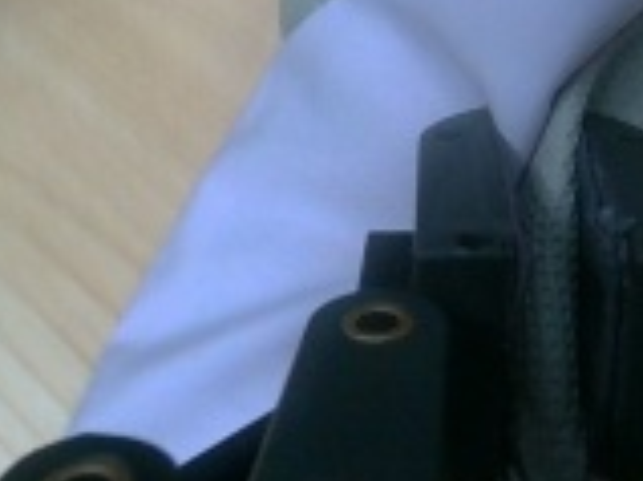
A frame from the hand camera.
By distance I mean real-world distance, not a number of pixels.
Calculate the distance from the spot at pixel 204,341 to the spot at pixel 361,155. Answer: 1.2 inches.
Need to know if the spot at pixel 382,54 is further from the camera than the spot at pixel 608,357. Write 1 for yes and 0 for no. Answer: 1
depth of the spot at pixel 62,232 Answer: 7.4 inches.
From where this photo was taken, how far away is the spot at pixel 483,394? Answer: 3.1 inches.
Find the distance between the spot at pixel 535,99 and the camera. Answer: 3.8 inches.
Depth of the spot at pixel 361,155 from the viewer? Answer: 4.4 inches.
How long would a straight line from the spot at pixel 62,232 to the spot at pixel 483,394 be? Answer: 5.1 inches.
